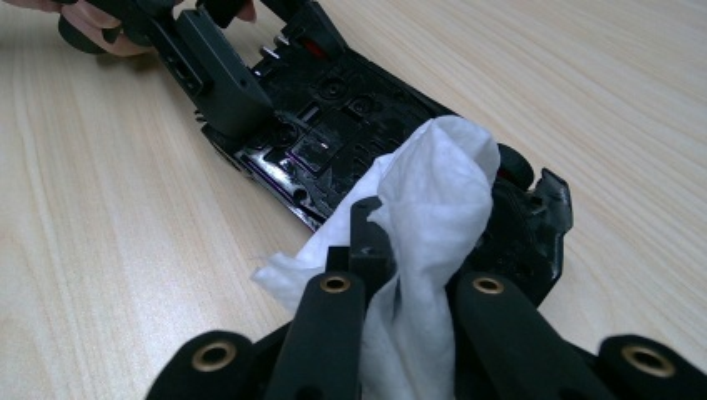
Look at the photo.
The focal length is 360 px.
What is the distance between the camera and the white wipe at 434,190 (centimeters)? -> I'd say 8.1 cm.
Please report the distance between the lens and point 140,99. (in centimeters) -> 19.3 cm.
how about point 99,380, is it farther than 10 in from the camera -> No
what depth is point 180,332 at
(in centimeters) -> It's roughly 12.1 cm from the lens.
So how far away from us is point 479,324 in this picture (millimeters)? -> It's about 61 mm away.
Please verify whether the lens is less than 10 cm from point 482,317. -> Yes
